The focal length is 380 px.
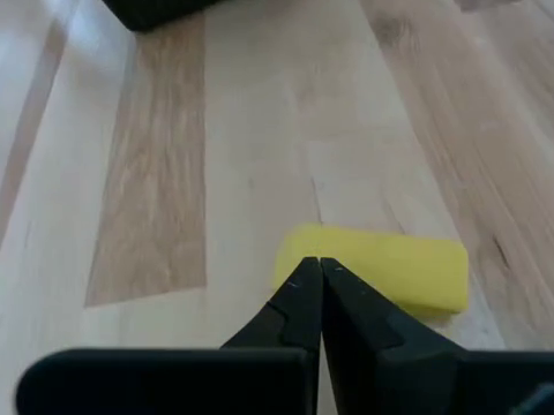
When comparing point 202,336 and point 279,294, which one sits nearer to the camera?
point 279,294

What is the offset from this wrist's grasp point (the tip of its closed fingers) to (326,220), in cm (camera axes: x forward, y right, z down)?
(2.7, 0.5, -1.4)

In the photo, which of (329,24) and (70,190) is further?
(329,24)

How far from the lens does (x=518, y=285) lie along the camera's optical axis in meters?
0.111

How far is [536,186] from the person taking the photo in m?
0.126

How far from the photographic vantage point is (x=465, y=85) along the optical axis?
157mm

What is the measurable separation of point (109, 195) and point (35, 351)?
6.5 centimetres

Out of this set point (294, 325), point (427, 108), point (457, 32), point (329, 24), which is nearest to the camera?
point (294, 325)

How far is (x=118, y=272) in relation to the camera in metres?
0.141

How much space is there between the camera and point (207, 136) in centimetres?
17.0

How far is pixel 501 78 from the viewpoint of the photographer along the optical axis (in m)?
0.155

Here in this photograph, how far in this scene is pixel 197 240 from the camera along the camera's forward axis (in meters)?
0.142

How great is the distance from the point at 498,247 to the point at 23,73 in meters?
0.269

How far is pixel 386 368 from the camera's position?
2.16 inches

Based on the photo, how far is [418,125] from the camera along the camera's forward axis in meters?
0.150

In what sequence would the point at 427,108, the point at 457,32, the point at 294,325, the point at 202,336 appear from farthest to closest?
1. the point at 457,32
2. the point at 427,108
3. the point at 202,336
4. the point at 294,325

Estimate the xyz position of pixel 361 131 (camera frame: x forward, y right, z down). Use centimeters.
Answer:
(15.4, 3.5, -3.1)

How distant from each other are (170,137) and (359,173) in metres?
0.089

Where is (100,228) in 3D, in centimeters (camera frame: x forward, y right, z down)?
(15.4, -7.2, 0.9)

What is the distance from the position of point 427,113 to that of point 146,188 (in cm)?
12.2

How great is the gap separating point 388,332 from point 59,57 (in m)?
0.254

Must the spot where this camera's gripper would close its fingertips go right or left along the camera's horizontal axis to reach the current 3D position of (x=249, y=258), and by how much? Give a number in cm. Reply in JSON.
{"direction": "left", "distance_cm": 2.2}

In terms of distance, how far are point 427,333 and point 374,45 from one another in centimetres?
15.6

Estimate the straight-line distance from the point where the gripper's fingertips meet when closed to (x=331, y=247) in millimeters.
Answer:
12

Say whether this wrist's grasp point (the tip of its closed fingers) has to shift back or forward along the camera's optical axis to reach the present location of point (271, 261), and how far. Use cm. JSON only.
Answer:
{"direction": "forward", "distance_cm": 2.3}

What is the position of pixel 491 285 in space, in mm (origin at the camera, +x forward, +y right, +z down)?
(112, 65, 24)

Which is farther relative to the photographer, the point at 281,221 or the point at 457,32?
the point at 457,32
